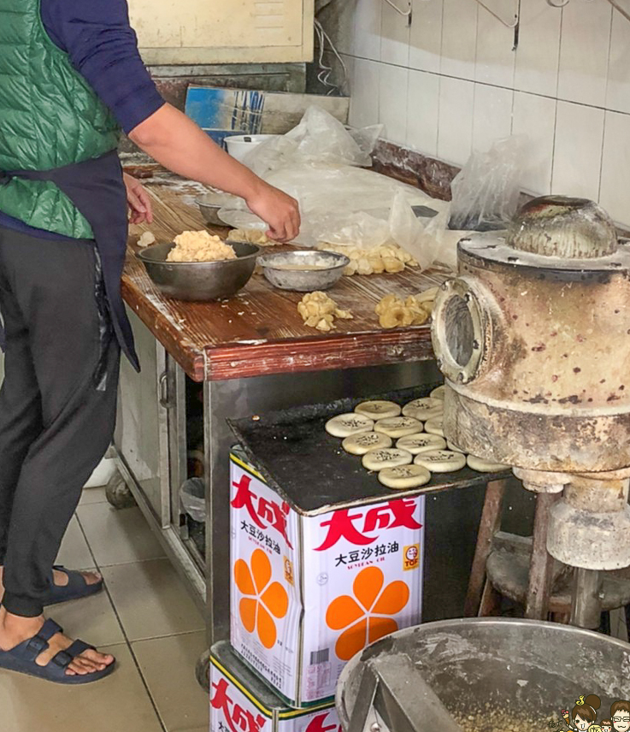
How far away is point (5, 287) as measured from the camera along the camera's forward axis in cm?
223

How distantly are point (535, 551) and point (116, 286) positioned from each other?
1037 millimetres

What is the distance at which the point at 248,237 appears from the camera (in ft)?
8.33

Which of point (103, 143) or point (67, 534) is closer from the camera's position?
point (103, 143)

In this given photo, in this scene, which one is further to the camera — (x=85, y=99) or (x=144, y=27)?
(x=144, y=27)

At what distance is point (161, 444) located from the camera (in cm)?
257

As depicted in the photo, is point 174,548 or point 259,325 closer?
point 259,325

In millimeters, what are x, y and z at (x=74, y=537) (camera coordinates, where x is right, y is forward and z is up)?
(-717, 3124, -512)

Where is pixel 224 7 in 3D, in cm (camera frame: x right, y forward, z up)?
(-30, 348, 120)

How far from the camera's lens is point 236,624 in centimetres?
196

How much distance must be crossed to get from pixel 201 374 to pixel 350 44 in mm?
2170

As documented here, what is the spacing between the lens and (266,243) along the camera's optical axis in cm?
255

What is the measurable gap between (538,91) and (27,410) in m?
1.43

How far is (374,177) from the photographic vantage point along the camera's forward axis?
3.11 metres

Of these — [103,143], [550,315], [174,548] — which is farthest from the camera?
[174,548]

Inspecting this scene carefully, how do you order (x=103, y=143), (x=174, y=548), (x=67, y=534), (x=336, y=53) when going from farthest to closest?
(x=336, y=53)
(x=67, y=534)
(x=174, y=548)
(x=103, y=143)

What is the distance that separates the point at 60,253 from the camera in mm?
2114

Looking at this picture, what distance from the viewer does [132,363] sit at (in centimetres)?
227

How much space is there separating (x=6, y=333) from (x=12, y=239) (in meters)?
0.28

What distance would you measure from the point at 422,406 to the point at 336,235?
698 mm

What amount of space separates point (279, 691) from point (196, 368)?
0.58m

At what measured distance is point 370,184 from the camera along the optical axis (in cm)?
303

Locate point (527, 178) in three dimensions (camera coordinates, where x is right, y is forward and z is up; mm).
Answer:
(522, 2562, 460)
